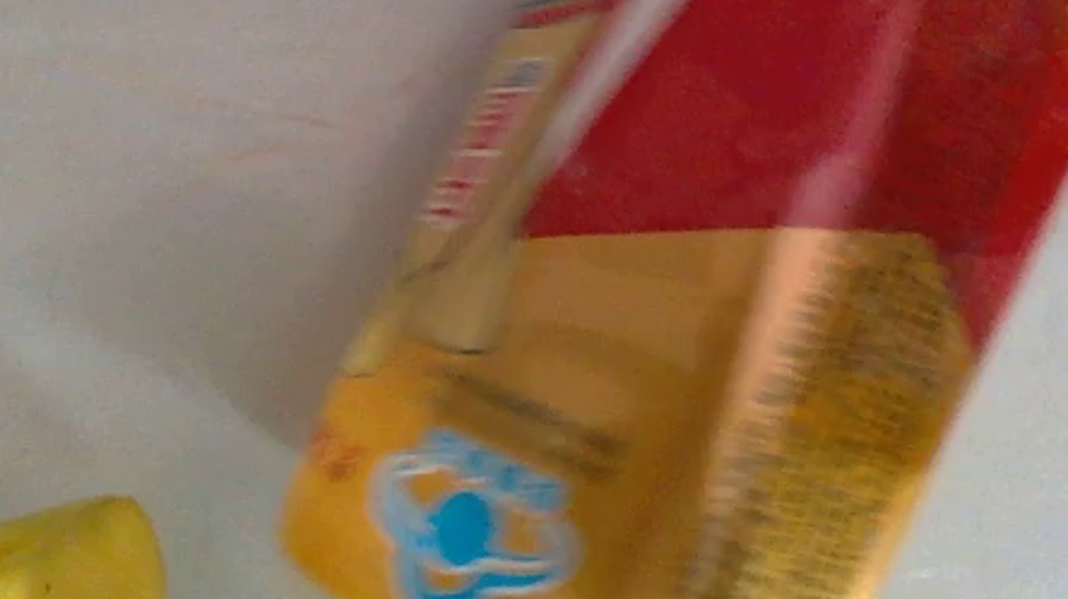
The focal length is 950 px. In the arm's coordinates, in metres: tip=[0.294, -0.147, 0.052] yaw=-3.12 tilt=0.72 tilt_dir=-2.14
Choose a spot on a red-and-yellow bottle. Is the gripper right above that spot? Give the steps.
Red-and-yellow bottle: pixel (734, 268)
Where the gripper would land: (630, 545)
Offset right in the image ≈ -0.001 m
Offset up in the image ≈ 0.027 m
Image right, in the arm's axes = (cos(yaw), sin(yaw)) = (cos(-3.12), sin(-3.12)) = (-1.000, -0.022)
Image up, in the arm's axes = (-sin(yaw), cos(yaw)) = (0.022, -1.000)
Move = offset right * image right + offset up * image up = -0.001 * (-1.000, -0.022) + 0.027 * (0.022, -1.000) = (0.002, -0.027) m
New position = tip + move = (0.294, -0.147) + (0.002, -0.027) = (0.296, -0.174) m
Length of the move = sqrt(0.002^2 + (-0.027)^2) = 0.027 m
Lined up (within 0.02 m)? 0.027 >= 0.02, so no
